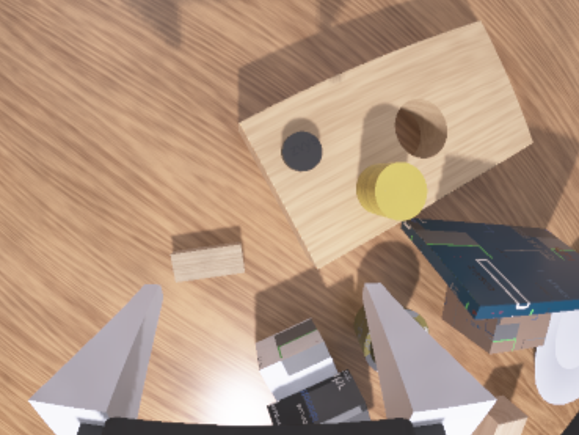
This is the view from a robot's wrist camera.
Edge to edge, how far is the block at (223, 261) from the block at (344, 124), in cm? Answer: 4.0
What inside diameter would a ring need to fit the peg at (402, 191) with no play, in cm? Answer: 3.6
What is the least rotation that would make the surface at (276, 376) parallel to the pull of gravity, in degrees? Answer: 90
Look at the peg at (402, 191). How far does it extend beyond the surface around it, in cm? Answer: 3.6
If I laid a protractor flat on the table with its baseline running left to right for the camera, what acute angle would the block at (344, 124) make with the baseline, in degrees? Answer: 28
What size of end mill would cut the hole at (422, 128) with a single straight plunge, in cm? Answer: 4.4
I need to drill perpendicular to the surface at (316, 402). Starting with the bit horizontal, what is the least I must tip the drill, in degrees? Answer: 29
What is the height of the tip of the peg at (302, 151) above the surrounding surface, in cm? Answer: 0.9
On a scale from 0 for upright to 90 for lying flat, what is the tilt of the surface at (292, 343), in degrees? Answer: 0
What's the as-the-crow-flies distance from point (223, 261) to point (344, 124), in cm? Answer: 13.3
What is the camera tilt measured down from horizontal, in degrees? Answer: 80
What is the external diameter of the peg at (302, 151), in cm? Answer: 2.6
